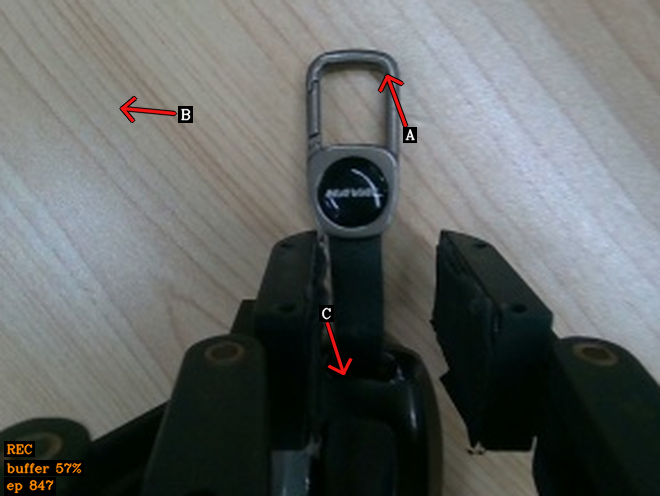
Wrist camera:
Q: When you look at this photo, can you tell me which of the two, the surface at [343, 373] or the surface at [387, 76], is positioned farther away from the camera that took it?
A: In this photo, of the surface at [343, 373] and the surface at [387, 76], the more distant one is the surface at [387, 76].
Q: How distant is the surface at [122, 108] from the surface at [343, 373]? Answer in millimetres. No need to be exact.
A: From the surface at [343, 373] to the surface at [122, 108] it is 83 mm.
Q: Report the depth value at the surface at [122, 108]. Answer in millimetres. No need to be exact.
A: Measured from the camera, the surface at [122, 108] is 121 mm away.
